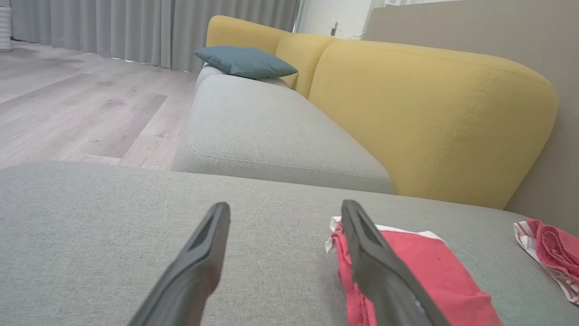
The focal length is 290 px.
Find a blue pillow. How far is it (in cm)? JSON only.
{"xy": [245, 60], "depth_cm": 162.7}
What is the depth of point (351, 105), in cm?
112.8
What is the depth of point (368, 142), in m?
0.968
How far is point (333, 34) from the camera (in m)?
2.241
